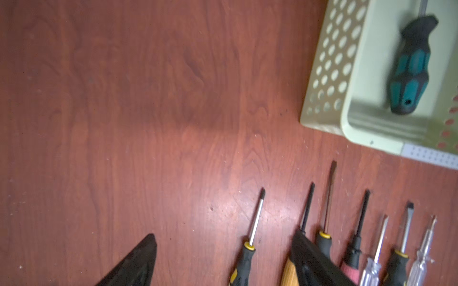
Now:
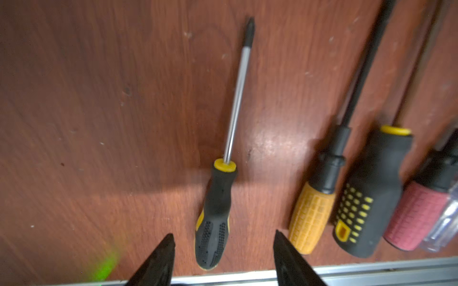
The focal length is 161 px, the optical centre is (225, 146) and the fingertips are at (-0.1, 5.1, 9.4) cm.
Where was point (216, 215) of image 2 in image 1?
[244, 274]
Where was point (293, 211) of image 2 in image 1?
[282, 275]
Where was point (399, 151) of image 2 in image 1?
[326, 245]
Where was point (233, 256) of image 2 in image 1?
out of view
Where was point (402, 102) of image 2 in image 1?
[324, 222]
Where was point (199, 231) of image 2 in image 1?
[233, 283]
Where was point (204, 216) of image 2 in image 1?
[237, 274]
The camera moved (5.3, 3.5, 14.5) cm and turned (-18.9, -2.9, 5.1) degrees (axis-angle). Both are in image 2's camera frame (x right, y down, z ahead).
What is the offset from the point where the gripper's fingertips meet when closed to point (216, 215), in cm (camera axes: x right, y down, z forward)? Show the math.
In image 1: (244, 274)
Lens distortion: small
With the camera's turn undone = (244, 274) rotated by (18.9, 2.9, -5.1) degrees = (256, 202)
Disparity in x = 256 − 216 = 40 px
Pixels from centre = 256 − 225 = 31 px
Depth = (focal length × move right − pixels from centre × move ahead) ÷ disparity = (161 × 5.3 − 31 × 14.5) ÷ 40 = (853.3 − 449.5) ÷ 40 = 403.8 ÷ 40 = 10.1 cm
Right of the camera ≈ -0.6 cm
Down from the camera ≈ 4.1 cm
From the fingertips = (right, down, depth) − fingertips = (-0.6, 4.1, 10.1) − (-0.1, 5.1, 9.4) = (-0.5, -1.0, 0.7) cm
If I closed now, would that point be between the fingertips? maybe
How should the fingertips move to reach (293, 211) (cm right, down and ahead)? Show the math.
In image 1: (282, 275)
Lens distortion: small, but non-square pixels can throw off triangulation
Depth ≈ 13.8 cm
Right of the camera ≈ 5.8 cm
Down from the camera ≈ 5.2 cm
From the fingertips = (right, down, depth) − fingertips = (5.8, 5.2, 13.8) − (-0.1, 5.1, 9.4) = (5.9, 0.1, 4.4) cm
If I closed now, would that point be between the fingertips? no
